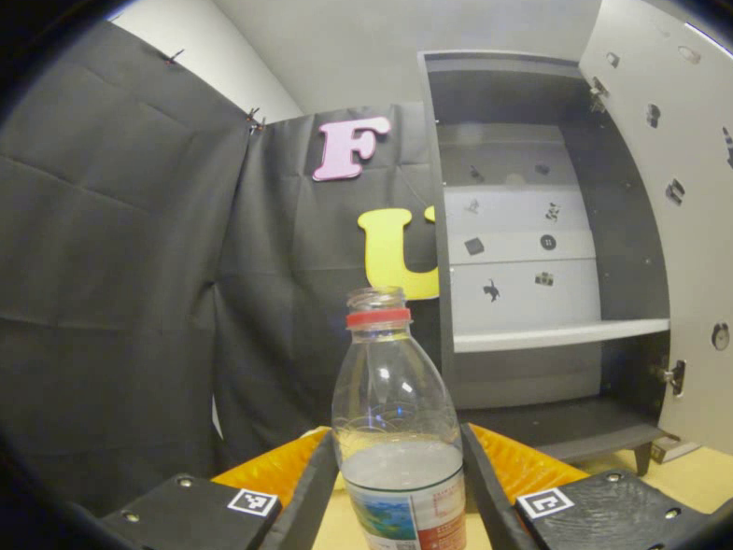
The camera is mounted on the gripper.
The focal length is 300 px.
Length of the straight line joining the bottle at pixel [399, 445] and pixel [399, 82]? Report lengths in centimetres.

A straight line from the bottle at pixel [399, 445] to pixel [399, 82] would be 284.1 cm long.

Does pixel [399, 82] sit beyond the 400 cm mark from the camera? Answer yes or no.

No

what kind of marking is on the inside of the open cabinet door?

it has small dark pictures of various objects scattered over it.

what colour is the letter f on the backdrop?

light pink

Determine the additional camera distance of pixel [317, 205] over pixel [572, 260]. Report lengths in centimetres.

The distance from the camera to pixel [317, 205] exceeds that to pixel [572, 260] by 40.6 cm.

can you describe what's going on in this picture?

a gripper is holding a clear plastic bottle with no cap and some liquid inside. behind it there's dark fabric hung up with big letters on it, and an open cabinet with a shelf stands to the right.

